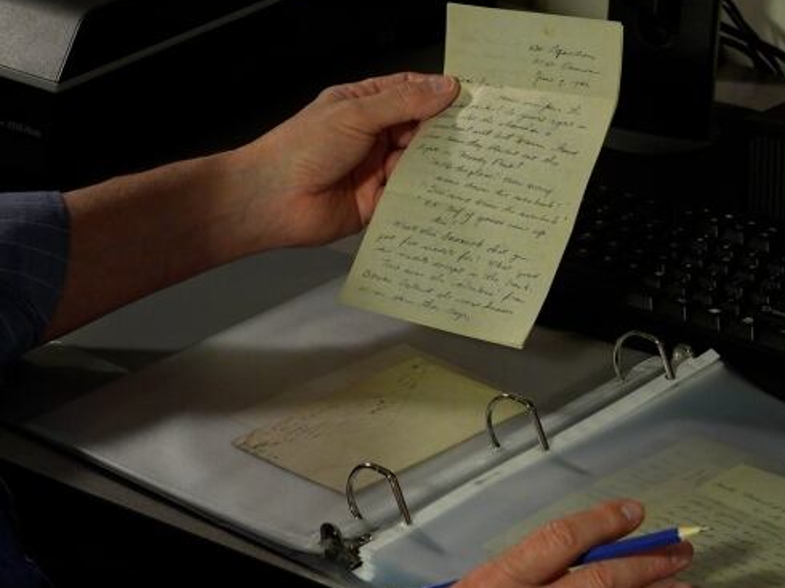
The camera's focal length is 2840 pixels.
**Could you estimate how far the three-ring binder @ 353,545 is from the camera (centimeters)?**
Roughly 166.0 cm.

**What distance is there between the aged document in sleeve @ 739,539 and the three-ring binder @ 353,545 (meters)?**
Roughly 0.226 m.

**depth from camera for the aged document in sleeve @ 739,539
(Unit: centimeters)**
Somewhere near 163.5 cm.

